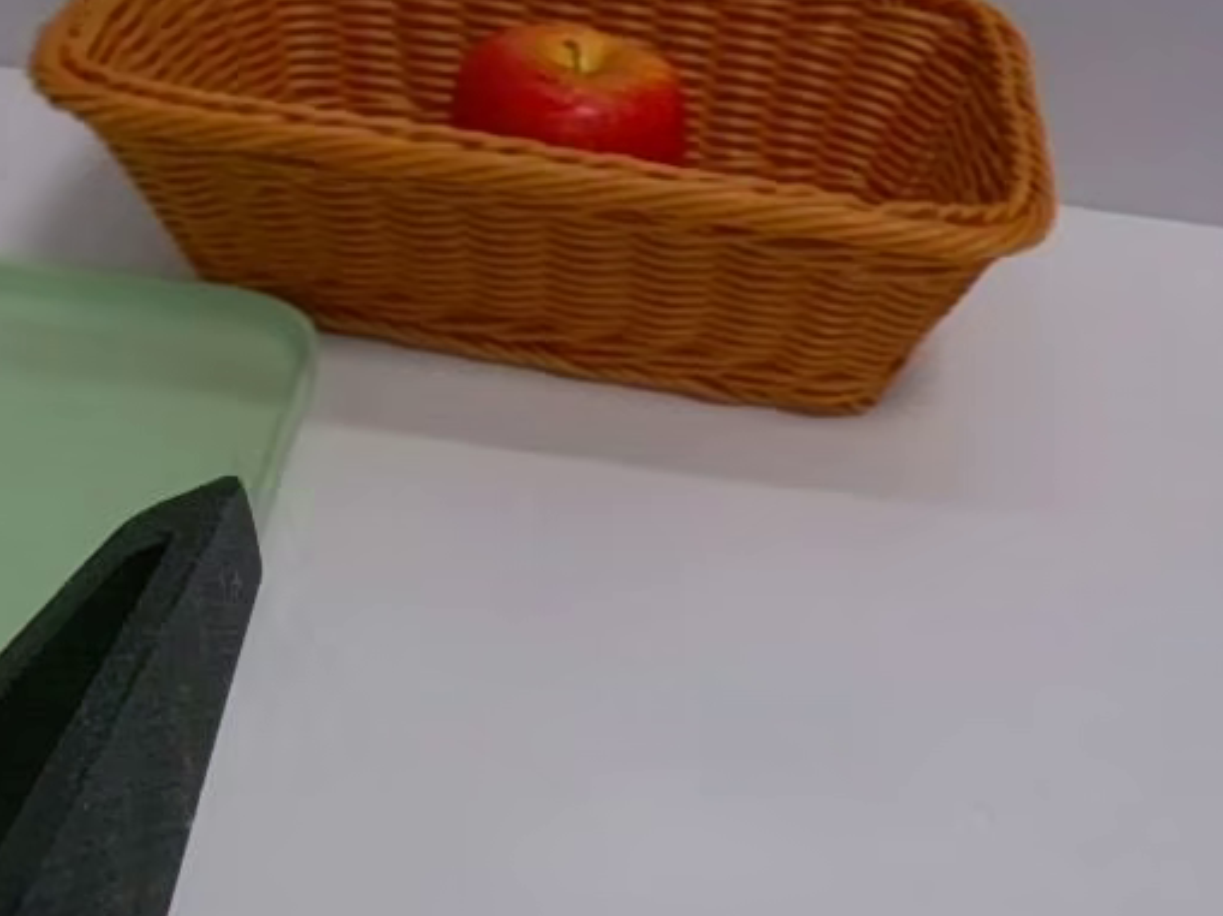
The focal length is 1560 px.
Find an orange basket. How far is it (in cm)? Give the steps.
Pixel: (748, 280)
Opposite edges: (33, 55), (1047, 230)
Apparent size = √((1047 - 33)² + (230 - 55)²) = 1029 px
Real size ≈ 28.3 cm
Distance = focal length × real size / apparent size = 1560 × 28.3 / 1029 = 42.9 cm
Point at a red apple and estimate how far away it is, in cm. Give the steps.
Pixel: (565, 87)
Opposite edges: (461, 66), (684, 107)
Apparent size = √((684 - 461)² + (107 - 66)²) = 227 px
Real size ≈ 7.0 cm
Distance = focal length × real size / apparent size = 1560 × 7.0 / 227 = 48.1 cm
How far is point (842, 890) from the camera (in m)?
0.357
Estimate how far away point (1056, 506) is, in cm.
48.1
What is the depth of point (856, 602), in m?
0.432
